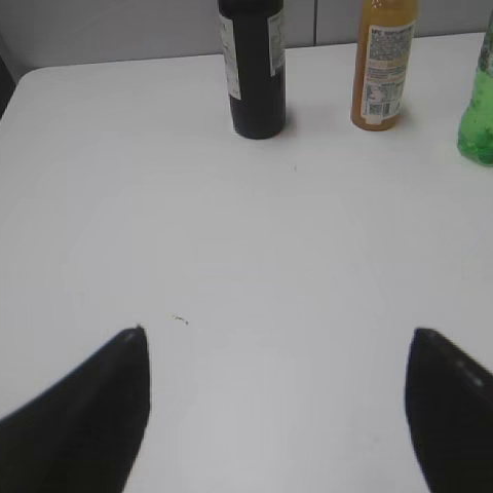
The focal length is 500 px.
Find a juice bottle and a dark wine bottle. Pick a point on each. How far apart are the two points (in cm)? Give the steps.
Juice bottle: at (388, 20), depth ≈ 44.7 cm
Dark wine bottle: at (251, 23), depth ≈ 44.9 cm
Offset in the image plane ≈ 12.1 cm
Depth offset = 44.9 - 44.7 = 0.2 cm
Total distance = √(offset in the image plane² + depth offset²) = √(12.1² + 0.2²) = 12.1 cm
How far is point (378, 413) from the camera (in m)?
0.330
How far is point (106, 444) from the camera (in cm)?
9.3
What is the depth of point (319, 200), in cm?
47.1
